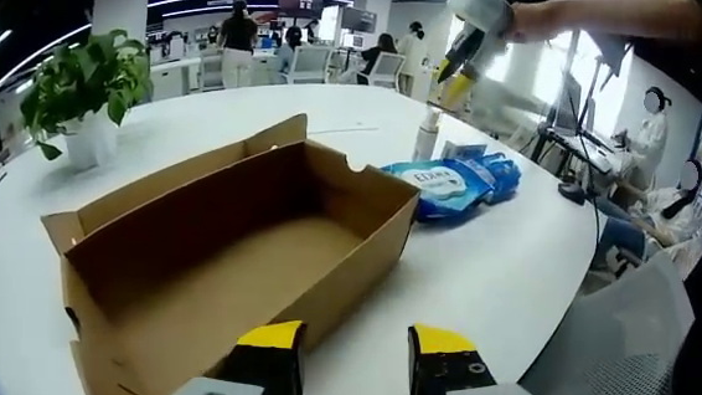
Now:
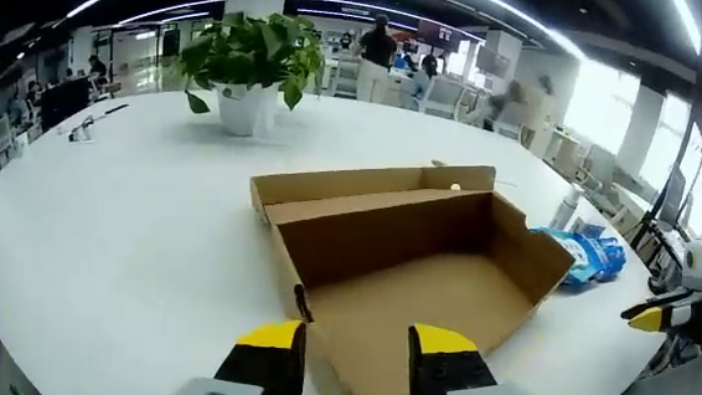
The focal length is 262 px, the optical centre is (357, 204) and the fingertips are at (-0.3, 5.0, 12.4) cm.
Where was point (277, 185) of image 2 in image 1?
[99, 210]
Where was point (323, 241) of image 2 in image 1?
[120, 253]
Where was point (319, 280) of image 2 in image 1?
[137, 293]
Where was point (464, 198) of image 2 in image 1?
[268, 155]
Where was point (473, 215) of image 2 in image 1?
[288, 173]
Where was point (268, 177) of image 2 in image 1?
[89, 205]
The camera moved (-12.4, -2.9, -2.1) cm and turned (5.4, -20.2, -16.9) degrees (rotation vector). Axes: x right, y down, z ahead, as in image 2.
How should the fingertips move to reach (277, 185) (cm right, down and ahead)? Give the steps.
Match in image 1: (99, 210)
Lens distortion: too large to triangulate
Depth by eye ≈ 34.8 cm
Right of the camera ≈ -11.1 cm
Down from the camera ≈ -2.6 cm
From the fingertips = (right, down, depth) − fingertips = (-11.1, -2.6, 34.8) − (-0.3, 5.0, 12.4) = (-10.8, -7.6, 22.4) cm
Between the fingers? no
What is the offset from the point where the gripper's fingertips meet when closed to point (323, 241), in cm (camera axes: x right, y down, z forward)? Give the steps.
Match in image 1: (120, 253)
Lens distortion: too large to triangulate
Depth by eye ≈ 23.3 cm
Right of the camera = (x − centre x) × depth ÷ focal length = (323 − 357) × 23.3 ÷ 262 = -3.0 cm
Down from the camera = (y − centre y) × depth ÷ focal length = (241 − 204) × 23.3 ÷ 262 = 3.3 cm
From the fingertips = (right, down, depth) − fingertips = (-3.0, 3.3, 23.3) − (-0.3, 5.0, 12.4) = (-2.7, -1.7, 10.9) cm
Between the fingers? no
